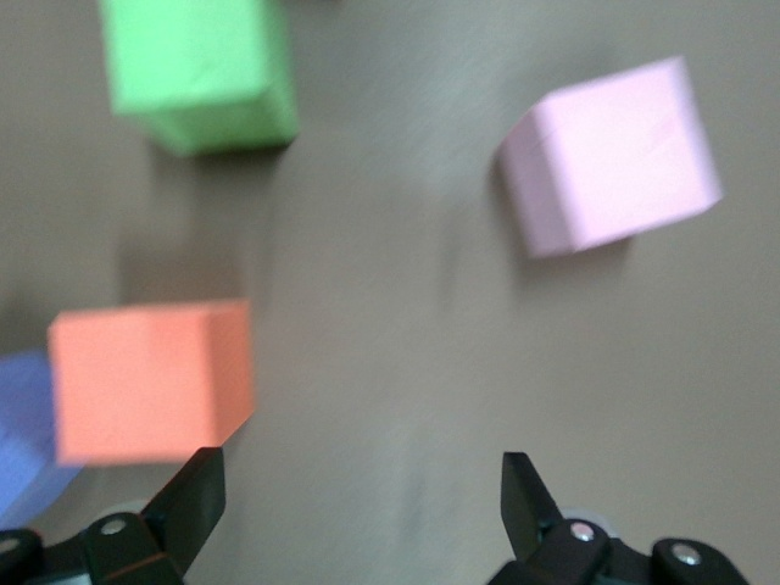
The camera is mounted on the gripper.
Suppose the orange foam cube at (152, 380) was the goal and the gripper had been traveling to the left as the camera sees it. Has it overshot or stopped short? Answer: stopped short
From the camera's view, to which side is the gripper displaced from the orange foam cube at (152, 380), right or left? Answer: right
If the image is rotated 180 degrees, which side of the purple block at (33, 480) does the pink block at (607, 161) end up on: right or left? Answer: left
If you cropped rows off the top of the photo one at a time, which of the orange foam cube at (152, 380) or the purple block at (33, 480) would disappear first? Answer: the orange foam cube
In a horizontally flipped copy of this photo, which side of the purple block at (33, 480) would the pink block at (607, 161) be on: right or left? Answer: left
